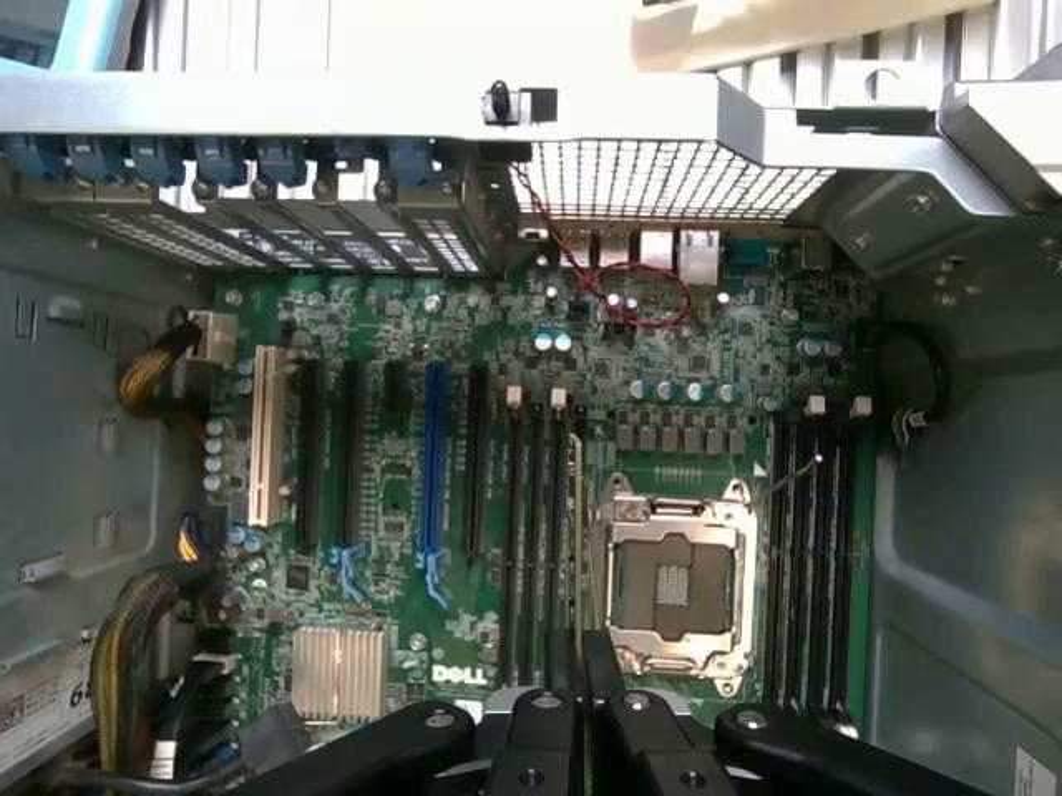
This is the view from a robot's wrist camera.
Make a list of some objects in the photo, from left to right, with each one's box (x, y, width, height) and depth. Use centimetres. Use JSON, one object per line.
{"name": "black yellow cable bundle", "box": [90, 569, 89, 204], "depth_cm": 24.1}
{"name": "black yellow cable bundle", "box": [118, 320, 84, 116], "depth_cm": 25.5}
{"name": "green motherboard", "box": [204, 239, 670, 492], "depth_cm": 32.0}
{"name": "white expansion slot", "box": [249, 347, 38, 179], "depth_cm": 31.0}
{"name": "silver heatsink", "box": [292, 627, 95, 94], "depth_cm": 31.4}
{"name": "black RAM slot", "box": [295, 360, 30, 192], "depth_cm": 31.6}
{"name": "black RAM slot", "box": [337, 362, 30, 185], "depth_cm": 31.8}
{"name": "blue expansion slot", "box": [417, 362, 31, 247], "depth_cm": 30.7}
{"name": "black RAM slot", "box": [465, 363, 26, 199], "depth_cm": 31.2}
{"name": "black RAM slot", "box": [499, 408, 25, 279], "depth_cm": 31.3}
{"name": "thin red wire", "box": [513, 166, 179, 162], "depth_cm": 31.0}
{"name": "black RAM slot", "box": [519, 403, 27, 282], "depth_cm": 31.2}
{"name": "black RAM slot", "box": [544, 411, 25, 221], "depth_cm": 31.3}
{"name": "silver CPU socket", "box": [596, 474, 161, 222], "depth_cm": 30.9}
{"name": "black RAM slot", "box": [763, 415, 29, 288], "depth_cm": 30.2}
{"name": "black RAM slot", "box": [783, 423, 32, 288], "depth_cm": 30.2}
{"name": "black RAM slot", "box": [806, 421, 29, 295], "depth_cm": 30.2}
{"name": "black RAM slot", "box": [828, 423, 30, 293], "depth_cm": 30.3}

